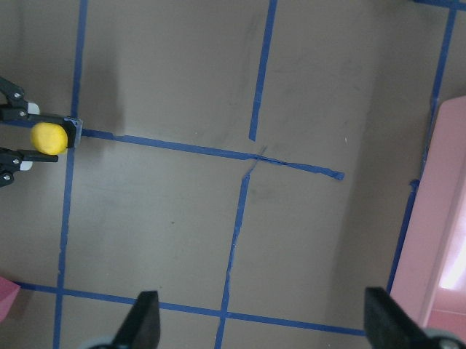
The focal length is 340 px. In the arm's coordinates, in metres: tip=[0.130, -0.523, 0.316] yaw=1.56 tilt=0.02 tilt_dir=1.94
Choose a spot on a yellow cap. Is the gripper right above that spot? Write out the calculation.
Yellow cap: at (49, 137)
Where the gripper would land: (240, 195)
Gap right in the picture ~ -0.215 m
Gap up in the picture ~ 0.084 m
Picture right, in the arm's axes = (cos(yaw), sin(yaw)) = (cos(1.56), sin(1.56)) = (0.011, 1.000)
Picture up, in the arm's axes = (-sin(yaw), cos(yaw)) = (-1.000, 0.011)
Move = gap right * picture right + gap up * picture up = -0.215 * (0.011, 1.000) + 0.084 * (-1.000, 0.011) = (-0.086, -0.214) m
Goal = tip + move = (0.130, -0.523) + (-0.086, -0.214) = (0.044, -0.737) m
Length of the move = sqrt((-0.086)**2 + (-0.214)**2) = 0.231 m
Lined up (within 0.02 m)? 0.231 >= 0.02, so no
